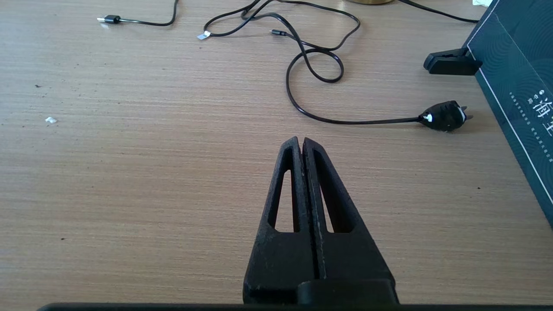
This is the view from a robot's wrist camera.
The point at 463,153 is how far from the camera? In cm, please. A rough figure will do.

33 cm.

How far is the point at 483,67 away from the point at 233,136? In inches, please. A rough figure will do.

14 in.

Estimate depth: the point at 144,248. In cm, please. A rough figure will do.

25 cm.

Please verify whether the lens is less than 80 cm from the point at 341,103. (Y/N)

Y.

